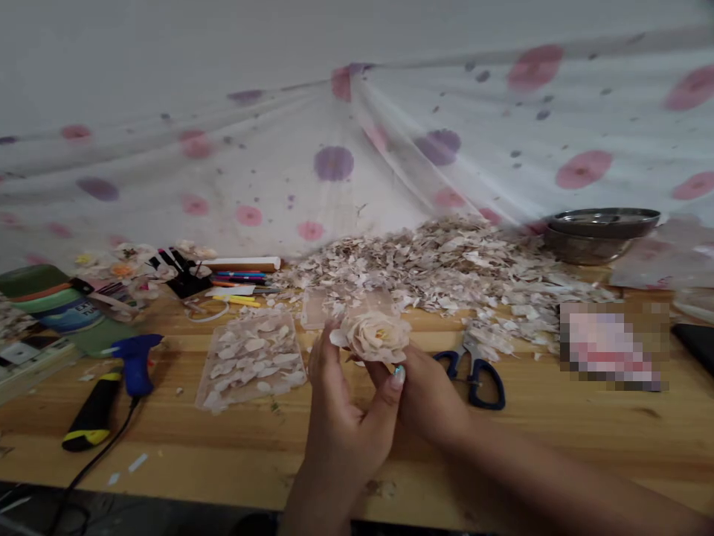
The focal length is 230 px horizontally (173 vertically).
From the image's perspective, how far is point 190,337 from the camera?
43.1 cm

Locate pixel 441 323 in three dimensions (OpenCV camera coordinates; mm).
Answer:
(145, 129, 427)

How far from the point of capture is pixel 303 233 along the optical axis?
64.6 cm

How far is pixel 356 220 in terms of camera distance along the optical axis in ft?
2.041

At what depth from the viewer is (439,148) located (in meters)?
0.518

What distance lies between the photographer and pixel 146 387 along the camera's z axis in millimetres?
313

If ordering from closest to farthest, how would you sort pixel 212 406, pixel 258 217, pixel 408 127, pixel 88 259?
pixel 212 406 < pixel 88 259 < pixel 408 127 < pixel 258 217

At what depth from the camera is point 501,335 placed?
1.282ft

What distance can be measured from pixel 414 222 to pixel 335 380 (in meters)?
0.553

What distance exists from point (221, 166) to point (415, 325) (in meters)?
0.625

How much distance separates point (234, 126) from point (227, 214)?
0.263 metres

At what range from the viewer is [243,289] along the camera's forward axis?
564 mm

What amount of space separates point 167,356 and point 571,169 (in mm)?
957

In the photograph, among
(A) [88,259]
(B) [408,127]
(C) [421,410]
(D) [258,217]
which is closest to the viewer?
(C) [421,410]

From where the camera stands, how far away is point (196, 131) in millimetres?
470

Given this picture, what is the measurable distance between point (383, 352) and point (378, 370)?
7.0cm

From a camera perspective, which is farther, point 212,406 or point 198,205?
point 198,205

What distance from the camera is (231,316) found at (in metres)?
0.480

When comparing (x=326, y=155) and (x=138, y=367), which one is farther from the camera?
(x=326, y=155)

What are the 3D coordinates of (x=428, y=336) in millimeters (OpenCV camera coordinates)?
(113, 148, 395)

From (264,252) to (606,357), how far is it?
735mm

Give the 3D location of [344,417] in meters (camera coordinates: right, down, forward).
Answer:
(-0.009, 0.139, 0.163)

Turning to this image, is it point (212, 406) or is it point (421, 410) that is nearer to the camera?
point (421, 410)
